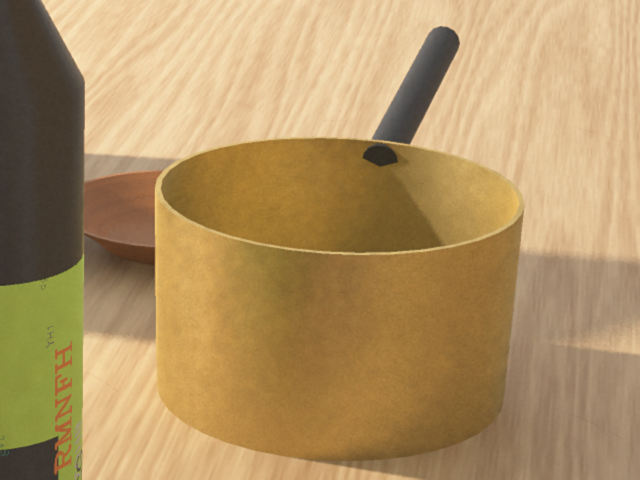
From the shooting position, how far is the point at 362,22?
6.641 feet

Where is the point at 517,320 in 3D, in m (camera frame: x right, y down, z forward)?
(0.120, 0.049, 1.340)

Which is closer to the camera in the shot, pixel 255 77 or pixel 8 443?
pixel 8 443

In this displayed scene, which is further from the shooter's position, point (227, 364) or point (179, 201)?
point (179, 201)

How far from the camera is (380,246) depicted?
1303mm

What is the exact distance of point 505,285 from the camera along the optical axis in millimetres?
1167

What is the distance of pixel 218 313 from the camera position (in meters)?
1.136

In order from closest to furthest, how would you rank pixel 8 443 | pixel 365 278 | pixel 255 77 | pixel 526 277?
pixel 8 443, pixel 365 278, pixel 526 277, pixel 255 77

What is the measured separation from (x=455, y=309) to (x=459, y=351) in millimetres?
26

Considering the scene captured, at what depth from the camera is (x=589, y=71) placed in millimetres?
1896

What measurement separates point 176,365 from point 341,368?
0.101m

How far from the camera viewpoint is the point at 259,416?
1.142 metres

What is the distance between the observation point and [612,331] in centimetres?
133.0

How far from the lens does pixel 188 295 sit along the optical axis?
1.150 metres

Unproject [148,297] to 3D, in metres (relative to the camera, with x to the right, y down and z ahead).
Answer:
(-0.105, 0.035, 1.350)

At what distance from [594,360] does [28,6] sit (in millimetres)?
492

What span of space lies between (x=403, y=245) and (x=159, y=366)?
0.179 meters
